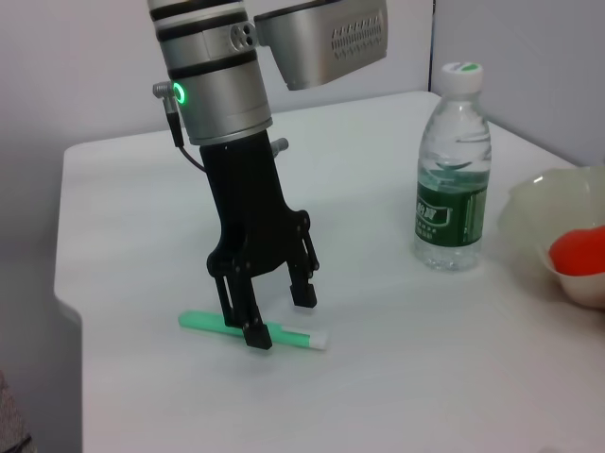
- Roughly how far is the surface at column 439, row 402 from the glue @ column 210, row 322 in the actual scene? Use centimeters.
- 18.8 centimeters.
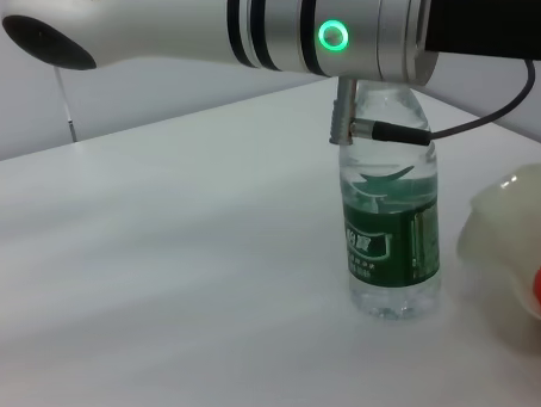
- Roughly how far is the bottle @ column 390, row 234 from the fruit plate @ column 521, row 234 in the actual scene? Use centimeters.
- 11.3 centimeters.
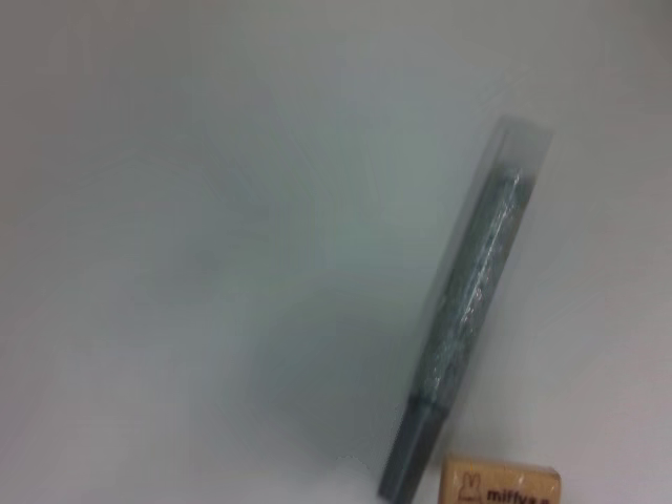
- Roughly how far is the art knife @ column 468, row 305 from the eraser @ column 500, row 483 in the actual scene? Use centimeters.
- 5.7 centimeters.
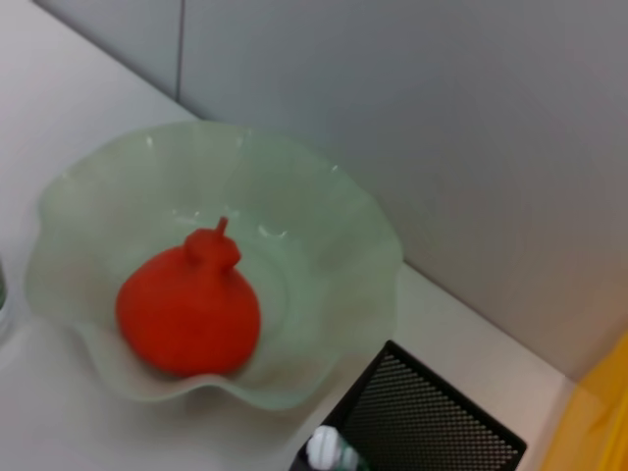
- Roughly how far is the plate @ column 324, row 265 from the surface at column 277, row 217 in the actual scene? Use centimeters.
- 5.1 centimeters.
